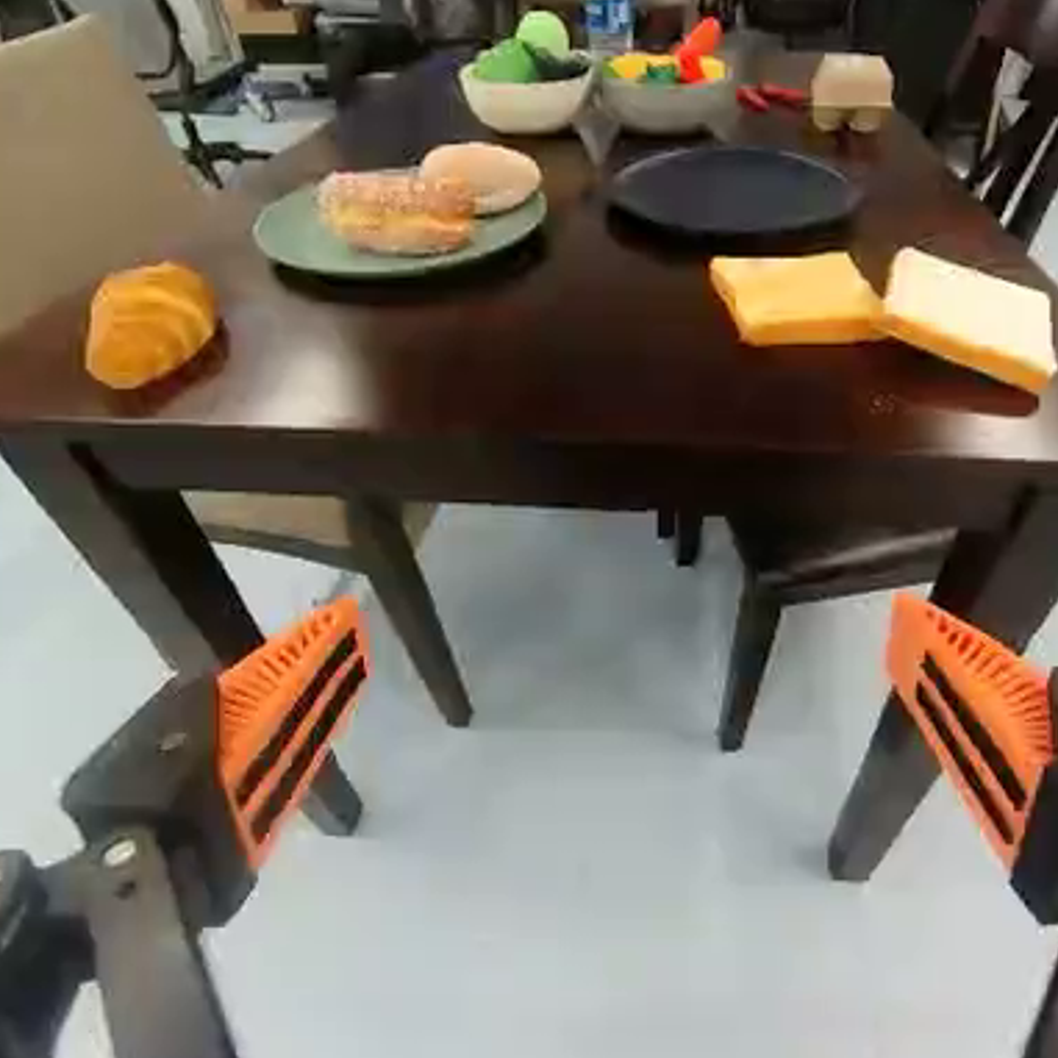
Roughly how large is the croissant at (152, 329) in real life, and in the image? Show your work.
Physical size ~ 7.9 cm
Edge pixels: (152, 265), (152, 384)
Size in the image = 384 - 265 = 119 px
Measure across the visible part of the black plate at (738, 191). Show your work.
Physical size ~ 24.3 cm
Edge pixels: (609, 191), (856, 191)
Size in the image = 856 - 609 = 247 px
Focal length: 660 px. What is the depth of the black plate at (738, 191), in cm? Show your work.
Distance = focal length * physical size / size in the image = 660 * 24.3 / 247 = 64.9 cm
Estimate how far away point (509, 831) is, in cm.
87.2
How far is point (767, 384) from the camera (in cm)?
41.5
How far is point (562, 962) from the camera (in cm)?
76.7
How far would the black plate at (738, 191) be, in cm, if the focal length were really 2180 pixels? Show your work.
Distance = focal length * physical size / size in the image = 2180 * 24.3 / 247 = 214.5 cm
